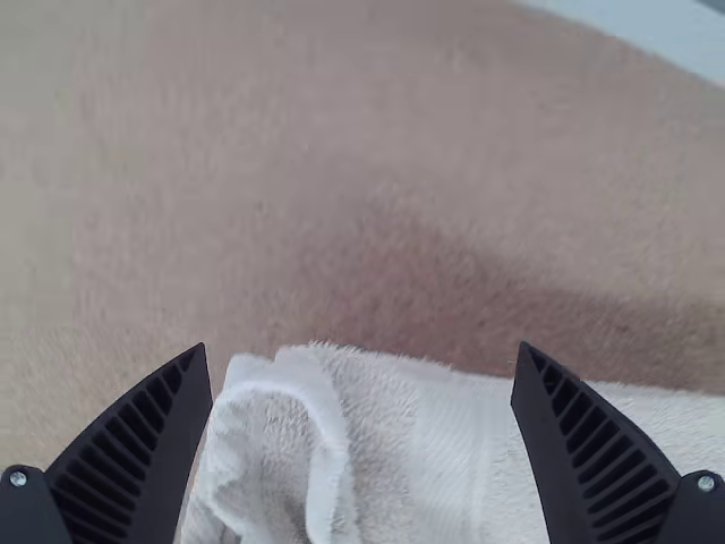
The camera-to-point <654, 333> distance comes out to 242 millimeters.
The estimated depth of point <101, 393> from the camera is 230 millimeters.
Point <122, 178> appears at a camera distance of 241 millimeters.
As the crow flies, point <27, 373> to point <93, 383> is 35 millimeters.
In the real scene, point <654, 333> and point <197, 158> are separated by 205 millimeters, point to point.
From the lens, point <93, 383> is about 231 millimeters away.
